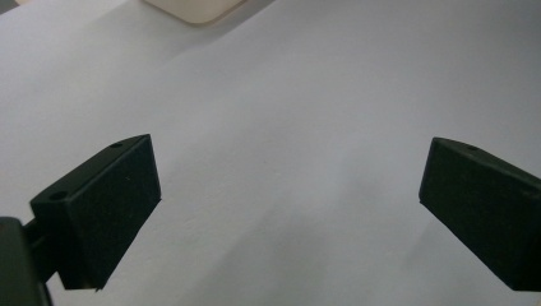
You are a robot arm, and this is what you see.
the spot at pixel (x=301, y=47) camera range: 218 mm.
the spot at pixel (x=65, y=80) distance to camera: 231 mm.
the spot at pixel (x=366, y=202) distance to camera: 144 mm.
